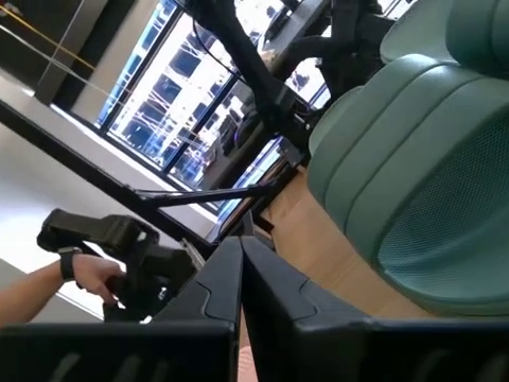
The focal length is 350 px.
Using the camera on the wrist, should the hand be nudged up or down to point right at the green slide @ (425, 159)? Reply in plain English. It's up.
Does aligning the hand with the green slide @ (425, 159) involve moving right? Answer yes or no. yes
